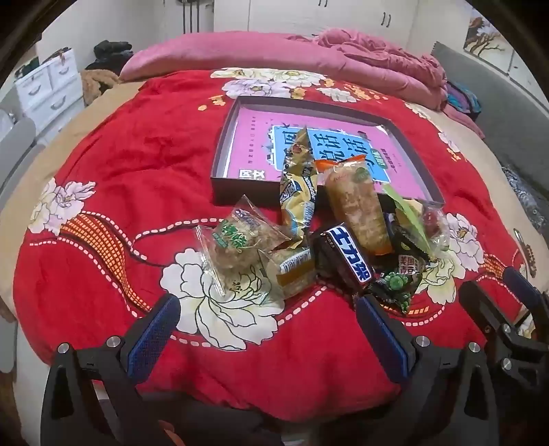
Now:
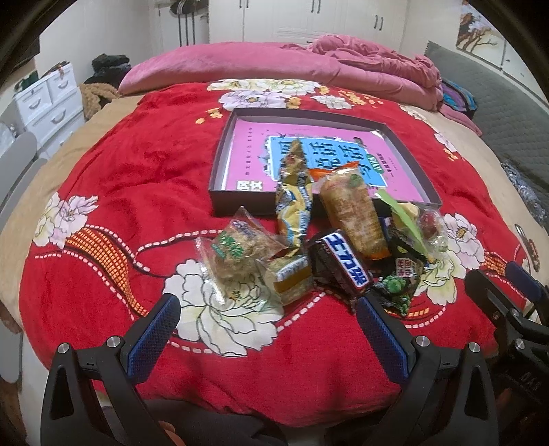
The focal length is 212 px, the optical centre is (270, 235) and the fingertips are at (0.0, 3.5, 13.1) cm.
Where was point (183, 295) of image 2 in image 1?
[181, 286]
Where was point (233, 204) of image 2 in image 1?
[235, 193]
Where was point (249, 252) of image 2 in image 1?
[252, 243]
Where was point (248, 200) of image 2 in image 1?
[250, 189]
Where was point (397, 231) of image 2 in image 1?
[400, 227]
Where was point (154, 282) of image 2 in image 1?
[152, 272]
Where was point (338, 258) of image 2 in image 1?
[342, 252]
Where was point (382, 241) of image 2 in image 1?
[386, 237]
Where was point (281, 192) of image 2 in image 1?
[286, 182]
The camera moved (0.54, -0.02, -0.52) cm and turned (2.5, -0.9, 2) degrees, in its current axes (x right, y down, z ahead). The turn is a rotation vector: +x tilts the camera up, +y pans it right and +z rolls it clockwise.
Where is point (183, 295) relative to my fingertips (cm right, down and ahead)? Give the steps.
Same point in image 1: (181, 286)
Lens distortion: small
With the camera's turn undone = (181, 286) rotated by (-2.5, 0.9, -2) degrees = (186, 299)
Disparity in y = 299 − 295 = 4 px, too small to triangulate
Depth by eye ≈ 16.2 cm
Right of the camera ≈ -7.3 cm
Down from the camera ≈ 5.1 cm
From the fingertips = (right, down, depth) − fingertips = (-7.3, 5.1, 16.2) − (0.0, 3.5, 13.1) = (-7.3, 1.6, 3.1) cm
Between the fingers? no
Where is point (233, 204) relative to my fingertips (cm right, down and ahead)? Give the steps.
Same point in image 1: (235, 193)
Lens distortion: small
With the camera's turn undone = (235, 193) rotated by (-2.5, 0.9, -2) degrees = (237, 204)
Disparity in x = 237 − 233 = 4 px, too small to triangulate
Depth by eye ≈ 21.9 cm
Right of the camera = (x − centre x) × depth / focal length = (233 − 270) × 21.9 / 212 = -3.8 cm
Down from the camera = (y − centre y) × depth / focal length = (204 − 235) × 21.9 / 212 = -3.2 cm
From the fingertips = (right, down, depth) − fingertips = (-3.8, -3.2, 21.9) − (0.0, 3.5, 13.1) = (-3.8, -6.7, 8.8) cm
Between the fingers? no
